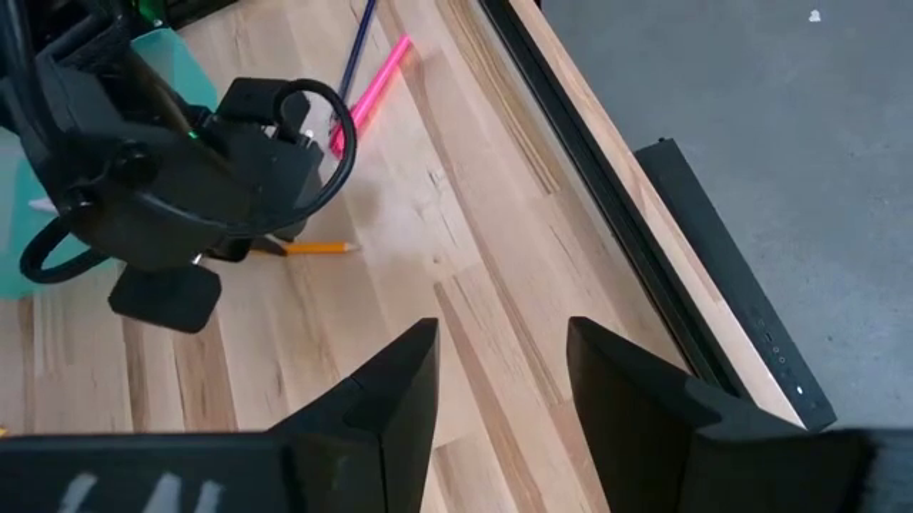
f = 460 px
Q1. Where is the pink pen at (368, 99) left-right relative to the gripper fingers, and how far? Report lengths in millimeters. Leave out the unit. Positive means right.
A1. -100

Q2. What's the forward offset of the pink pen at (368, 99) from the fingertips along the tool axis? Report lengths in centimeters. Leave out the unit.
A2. 35.5

